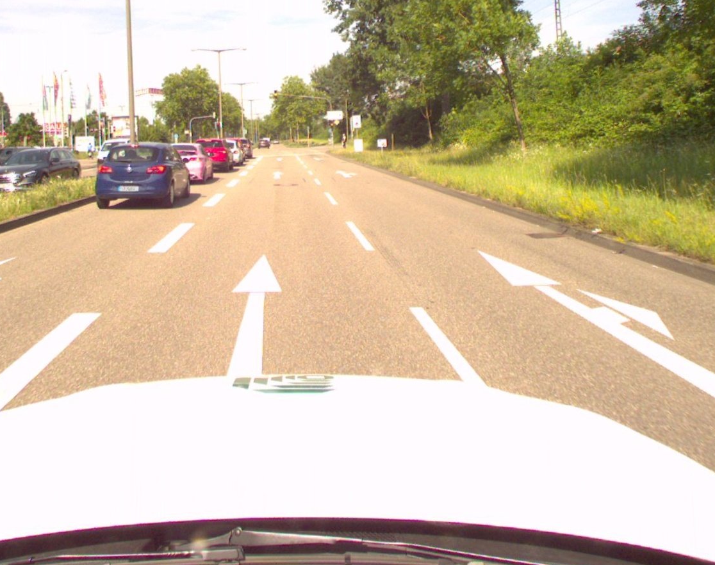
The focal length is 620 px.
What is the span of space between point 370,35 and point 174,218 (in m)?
32.2

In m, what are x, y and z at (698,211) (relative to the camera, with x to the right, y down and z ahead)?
(4.63, -1.04, 9.28)

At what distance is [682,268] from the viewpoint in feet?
24.1

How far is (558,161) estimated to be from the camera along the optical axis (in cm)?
1786

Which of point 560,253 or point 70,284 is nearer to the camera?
point 70,284

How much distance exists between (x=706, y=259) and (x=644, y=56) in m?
21.4

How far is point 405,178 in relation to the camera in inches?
869

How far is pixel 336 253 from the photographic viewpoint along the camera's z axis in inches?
327

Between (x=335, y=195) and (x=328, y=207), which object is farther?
(x=335, y=195)

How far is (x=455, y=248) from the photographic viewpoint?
28.7 feet

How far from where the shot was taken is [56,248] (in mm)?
8437

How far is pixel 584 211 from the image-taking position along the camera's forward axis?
973cm

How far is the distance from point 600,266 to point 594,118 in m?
15.9

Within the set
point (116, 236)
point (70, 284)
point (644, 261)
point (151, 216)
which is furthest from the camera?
point (151, 216)

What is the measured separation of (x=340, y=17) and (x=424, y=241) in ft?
123

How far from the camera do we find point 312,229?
34.5ft

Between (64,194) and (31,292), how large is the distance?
823cm

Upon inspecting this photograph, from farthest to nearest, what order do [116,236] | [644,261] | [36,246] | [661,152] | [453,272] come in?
[661,152], [116,236], [36,246], [644,261], [453,272]

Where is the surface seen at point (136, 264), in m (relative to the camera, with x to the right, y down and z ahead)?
(-2.72, -0.20, 7.45)

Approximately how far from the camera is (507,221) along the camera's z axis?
37.1 ft

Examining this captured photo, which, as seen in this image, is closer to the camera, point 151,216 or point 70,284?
point 70,284

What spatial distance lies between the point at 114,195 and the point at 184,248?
5195mm

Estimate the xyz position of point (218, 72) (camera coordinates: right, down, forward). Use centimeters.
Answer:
(-1318, -1942, 5547)
